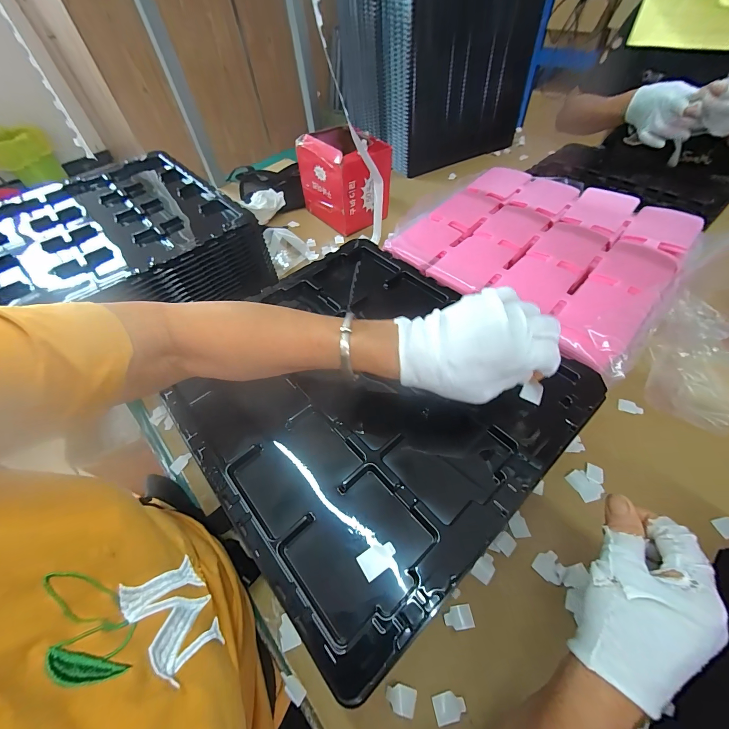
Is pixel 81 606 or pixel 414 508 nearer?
pixel 81 606

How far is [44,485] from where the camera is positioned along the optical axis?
0.622 ft

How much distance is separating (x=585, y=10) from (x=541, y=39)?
6.40 inches

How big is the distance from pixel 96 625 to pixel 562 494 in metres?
0.405

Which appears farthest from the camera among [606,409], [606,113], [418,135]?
[418,135]

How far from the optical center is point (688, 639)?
0.188 m

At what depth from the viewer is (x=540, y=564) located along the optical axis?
12.62 inches

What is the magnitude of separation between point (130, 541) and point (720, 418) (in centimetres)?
59.5

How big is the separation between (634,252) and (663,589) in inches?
14.45

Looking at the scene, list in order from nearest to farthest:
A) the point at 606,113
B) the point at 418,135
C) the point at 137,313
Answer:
1. the point at 137,313
2. the point at 606,113
3. the point at 418,135

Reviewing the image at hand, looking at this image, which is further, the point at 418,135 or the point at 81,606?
the point at 418,135

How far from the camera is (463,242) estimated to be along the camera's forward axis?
452 mm

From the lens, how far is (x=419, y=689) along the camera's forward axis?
277 mm

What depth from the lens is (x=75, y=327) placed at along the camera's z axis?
0.700 ft

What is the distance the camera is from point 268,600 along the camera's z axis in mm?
324

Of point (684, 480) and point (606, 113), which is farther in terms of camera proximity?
point (606, 113)

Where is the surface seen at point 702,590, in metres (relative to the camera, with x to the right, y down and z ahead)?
(0.202, 0.135, 0.196)

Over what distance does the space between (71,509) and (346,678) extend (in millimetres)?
194

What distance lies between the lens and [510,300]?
27.1cm

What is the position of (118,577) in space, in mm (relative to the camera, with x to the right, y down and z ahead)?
(-152, 131, 202)

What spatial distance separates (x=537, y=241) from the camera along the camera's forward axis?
1.426 ft

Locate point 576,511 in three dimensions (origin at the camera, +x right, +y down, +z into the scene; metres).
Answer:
(0.224, 0.156, 0.347)

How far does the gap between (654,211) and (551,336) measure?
1.177ft
